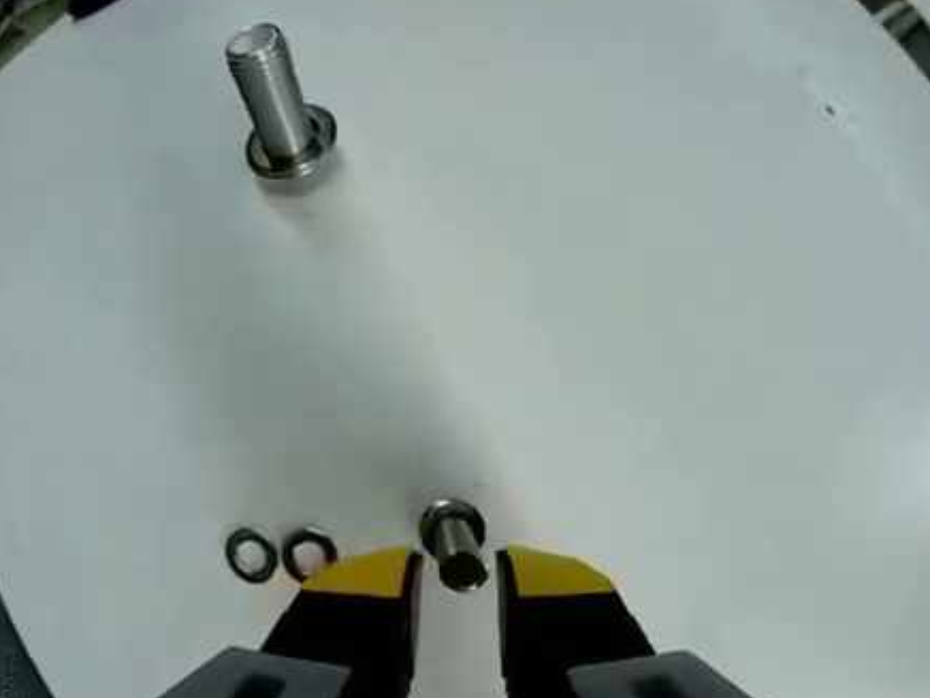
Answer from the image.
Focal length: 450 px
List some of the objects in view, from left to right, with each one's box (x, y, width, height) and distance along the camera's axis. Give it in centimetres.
- large silver bolt: [226, 23, 111, 156], 13.9 cm
- black metal ring: [282, 527, 57, 56], 13.1 cm
- large silver bolt: [420, 499, 68, 92], 12.3 cm

